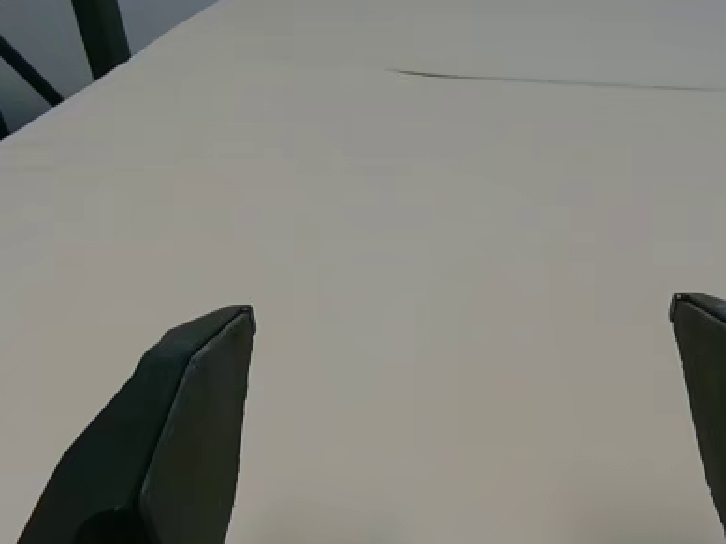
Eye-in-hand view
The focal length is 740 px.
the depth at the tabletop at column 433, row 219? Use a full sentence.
The camera sees the tabletop at column 433, row 219 at a depth of 29.9 cm.

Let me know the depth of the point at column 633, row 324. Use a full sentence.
Relative to the camera, the point at column 633, row 324 sits at a depth of 23.4 cm.

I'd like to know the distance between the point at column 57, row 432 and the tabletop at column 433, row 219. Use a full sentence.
The Euclidean distance from the point at column 57, row 432 to the tabletop at column 433, row 219 measures 15.8 cm.

